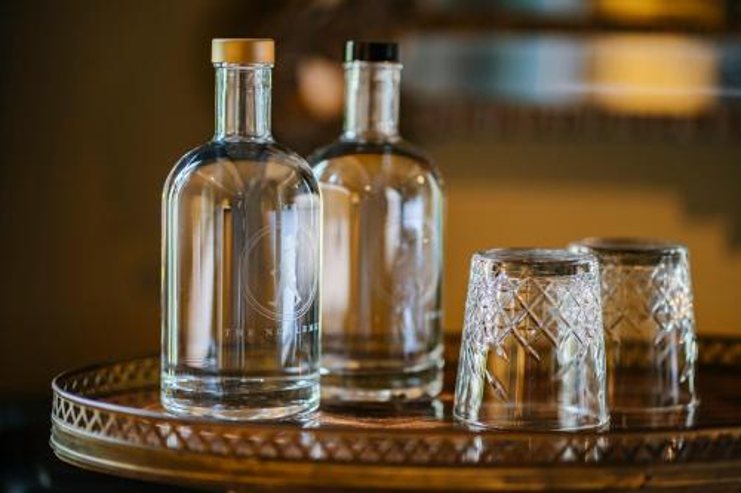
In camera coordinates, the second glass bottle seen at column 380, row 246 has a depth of 50.7 inches.
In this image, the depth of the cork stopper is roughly 46.1 inches.
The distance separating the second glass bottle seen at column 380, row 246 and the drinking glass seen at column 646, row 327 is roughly 6.6 inches.
